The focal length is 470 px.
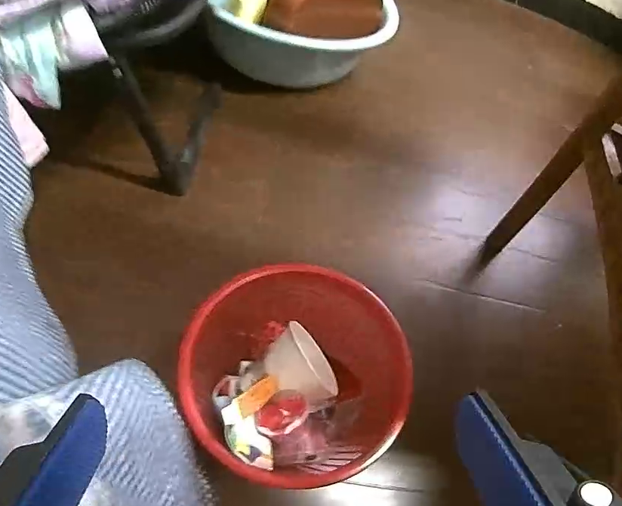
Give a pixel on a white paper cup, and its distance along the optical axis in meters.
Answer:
(304,364), 0.446 meters

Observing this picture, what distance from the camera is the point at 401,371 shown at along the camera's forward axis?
410 millimetres

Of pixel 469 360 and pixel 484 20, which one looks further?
pixel 484 20

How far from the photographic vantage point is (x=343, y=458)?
1.267 feet

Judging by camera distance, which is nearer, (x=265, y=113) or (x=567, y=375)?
(x=567, y=375)

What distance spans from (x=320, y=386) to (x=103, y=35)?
42.8cm

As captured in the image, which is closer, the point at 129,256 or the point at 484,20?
the point at 129,256

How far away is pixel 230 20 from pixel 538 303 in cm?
67.1

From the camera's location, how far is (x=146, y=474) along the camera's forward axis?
243mm

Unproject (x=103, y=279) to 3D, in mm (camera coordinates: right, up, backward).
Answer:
(-284, -35, -595)

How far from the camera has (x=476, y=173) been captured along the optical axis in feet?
2.663

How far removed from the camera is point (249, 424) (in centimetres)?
41.0

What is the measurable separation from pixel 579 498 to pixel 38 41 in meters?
0.553

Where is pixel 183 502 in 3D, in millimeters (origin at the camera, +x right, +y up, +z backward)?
(-89, -177, -288)

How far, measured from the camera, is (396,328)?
42.5cm

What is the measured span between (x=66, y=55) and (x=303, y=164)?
421mm

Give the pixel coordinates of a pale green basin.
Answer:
[304, 53]

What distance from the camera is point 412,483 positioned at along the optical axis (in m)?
0.526

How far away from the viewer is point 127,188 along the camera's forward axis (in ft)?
2.207

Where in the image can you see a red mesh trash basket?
(357, 308)
